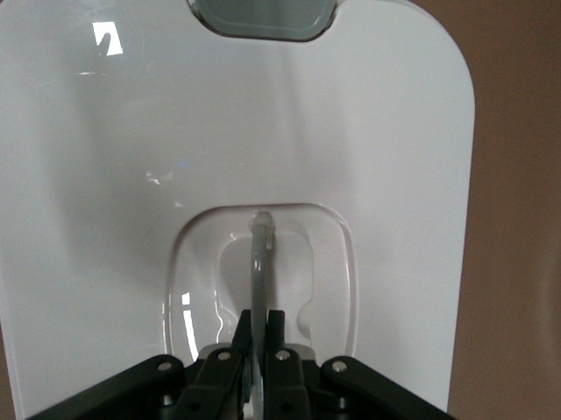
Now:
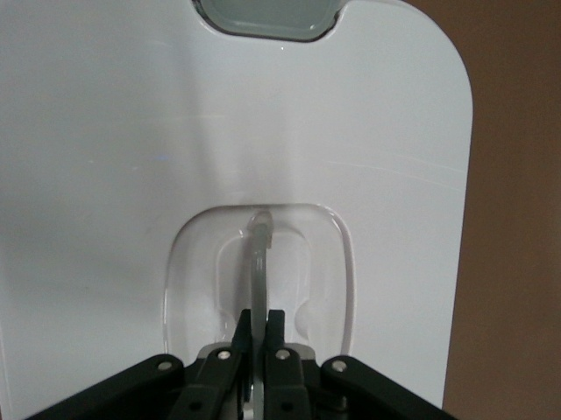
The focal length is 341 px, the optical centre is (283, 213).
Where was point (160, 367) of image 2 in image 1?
on the gripper
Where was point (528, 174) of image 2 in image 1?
[505, 294]
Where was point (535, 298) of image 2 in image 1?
[529, 390]
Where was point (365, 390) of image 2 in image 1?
on the gripper
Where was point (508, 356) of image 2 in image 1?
out of view
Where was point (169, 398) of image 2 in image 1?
on the gripper
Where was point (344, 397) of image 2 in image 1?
on the gripper
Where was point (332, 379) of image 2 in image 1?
on the gripper
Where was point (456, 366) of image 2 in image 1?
out of view
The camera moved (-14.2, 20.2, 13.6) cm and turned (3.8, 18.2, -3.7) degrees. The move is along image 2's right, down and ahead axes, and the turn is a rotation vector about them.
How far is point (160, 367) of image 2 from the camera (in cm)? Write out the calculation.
Match in image 1: it moves with the camera, so can't triangulate
Estimated depth ~ 10.9 cm
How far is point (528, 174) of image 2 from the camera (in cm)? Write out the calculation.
Match in image 1: (505, 294)
Lens distortion: small
With the camera's turn undone = (505, 294) rotated by (-3.8, -18.2, 3.7) degrees = (371, 315)
Disparity in x = 371 - 528 = -157 px
Pixels from centre = 371 - 283 = 88 px
Depth = (focal length * move right - pixels from centre * move ahead) / disparity = (341 * (-14.2) - 88 * 13.6) / (-157) = (-4842.2 - 1196.8) / (-157) = -6039 / (-157) = 38.5 cm
